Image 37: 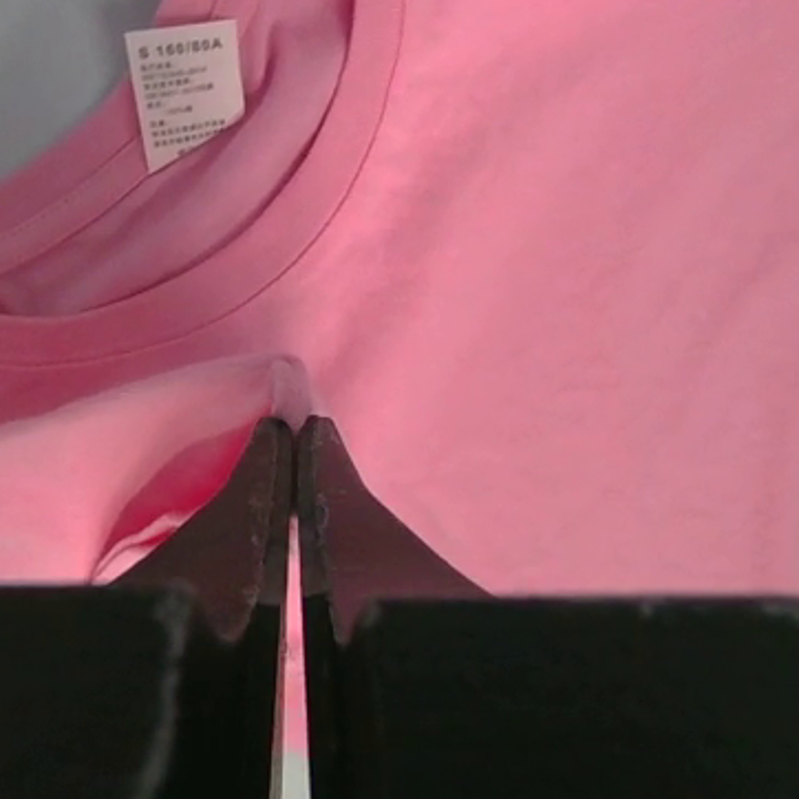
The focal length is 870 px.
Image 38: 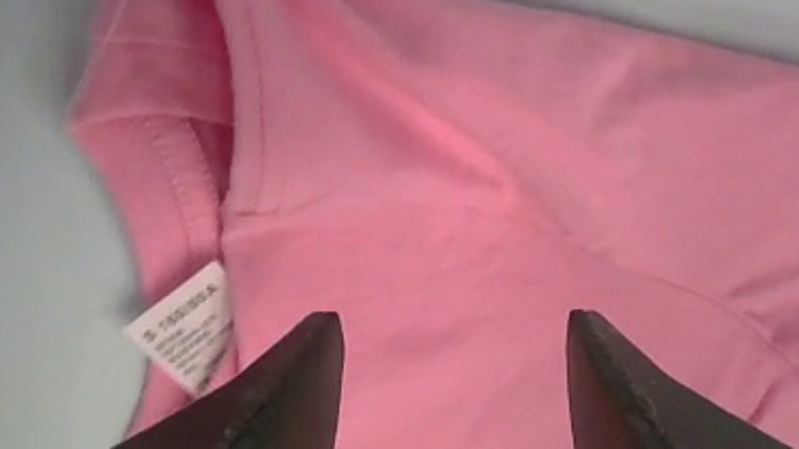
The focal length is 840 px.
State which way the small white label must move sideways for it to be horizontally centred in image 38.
right

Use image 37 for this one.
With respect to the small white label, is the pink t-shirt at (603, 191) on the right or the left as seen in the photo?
right

